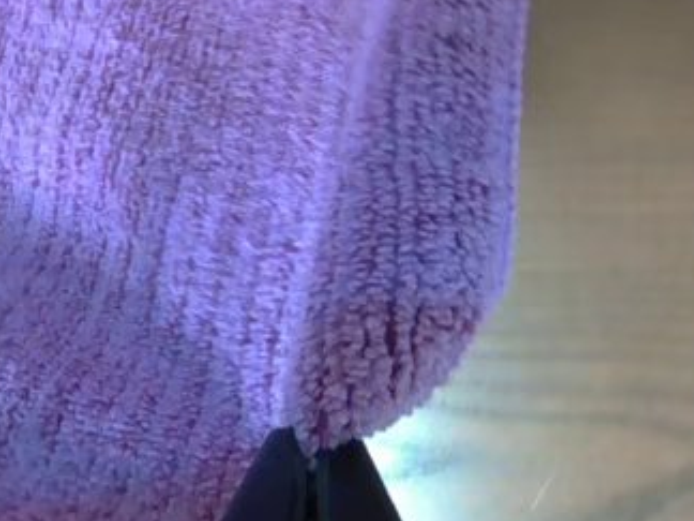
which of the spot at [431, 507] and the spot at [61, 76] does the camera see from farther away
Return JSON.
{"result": "spot at [431, 507]"}

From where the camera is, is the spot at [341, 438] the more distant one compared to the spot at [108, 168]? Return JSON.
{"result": false}

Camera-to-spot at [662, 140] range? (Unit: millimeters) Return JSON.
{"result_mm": 189}

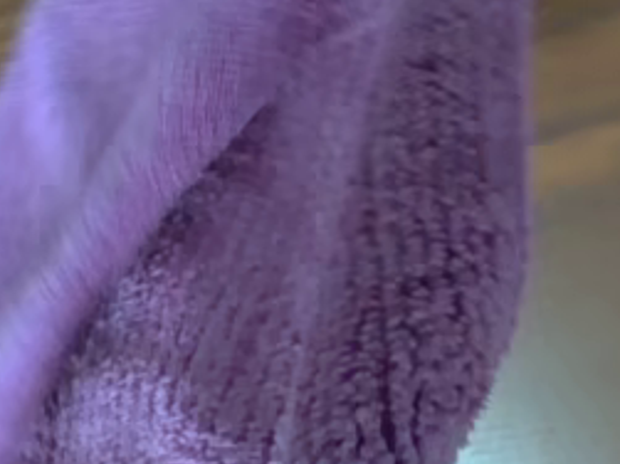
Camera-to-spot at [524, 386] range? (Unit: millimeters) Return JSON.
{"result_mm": 229}

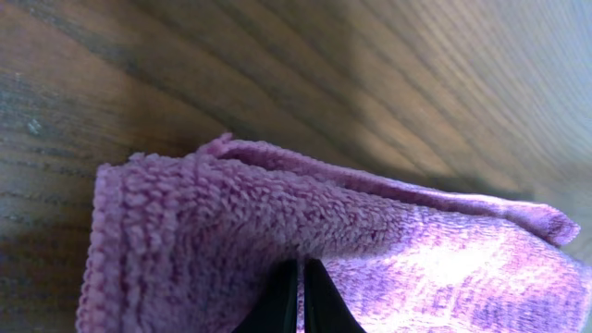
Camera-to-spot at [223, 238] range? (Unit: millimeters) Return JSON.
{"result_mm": 74}

